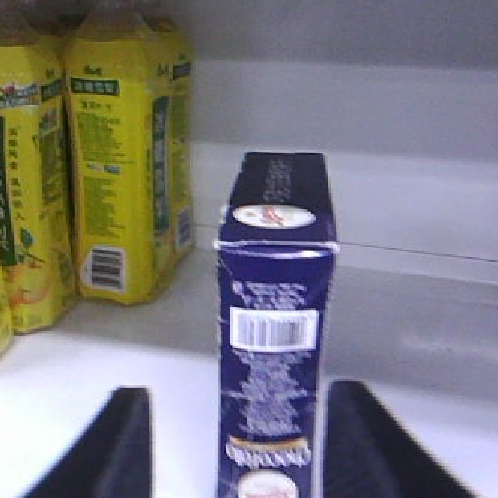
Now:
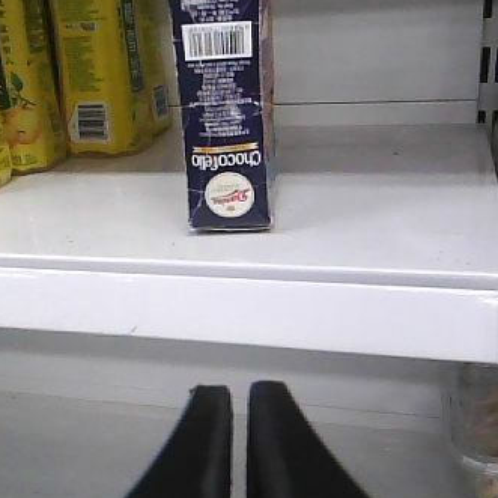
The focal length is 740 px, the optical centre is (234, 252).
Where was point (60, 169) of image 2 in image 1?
[68, 325]
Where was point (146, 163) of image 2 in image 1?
[166, 328]
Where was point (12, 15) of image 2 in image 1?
[27, 167]
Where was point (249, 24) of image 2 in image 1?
[314, 314]
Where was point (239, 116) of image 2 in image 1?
[290, 412]
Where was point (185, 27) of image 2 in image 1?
[235, 311]
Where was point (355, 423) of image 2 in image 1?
out of view
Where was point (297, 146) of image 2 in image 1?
[335, 313]
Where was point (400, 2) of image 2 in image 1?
[463, 152]
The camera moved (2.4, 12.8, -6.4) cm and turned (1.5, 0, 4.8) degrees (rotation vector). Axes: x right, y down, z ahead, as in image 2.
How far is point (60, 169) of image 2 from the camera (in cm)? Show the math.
Same point in image 1: (68, 325)
Lens distortion: small
Without the rotation = (68, 325) rotated by (-1.5, 0, -4.8) degrees = (75, 358)
Parallax in y = 358 - 169 = 189 px
Pixels from centre = 358 - 252 = 106 px
Depth = (focal length * move down - pixels from centre * move ahead) / parallax = (740 * 12.8 - 106 * (-6.4)) / 189 = (9472 - (-678.4)) / 189 = 10150.4 / 189 = 53.7 cm
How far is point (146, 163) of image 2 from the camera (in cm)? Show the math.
Same point in image 1: (166, 328)
Lens distortion: small
Without the rotation = (166, 328) rotated by (-1.5, 0, -4.8) degrees = (173, 353)
Parallax in y = 353 - 163 = 190 px
Pixels from centre = 353 - 252 = 101 px
Depth = (focal length * move down - pixels from centre * move ahead) / parallax = (740 * 12.8 - 101 * (-6.4)) / 190 = (9472 - (-646.4)) / 190 = 10118.4 / 190 = 53.3 cm
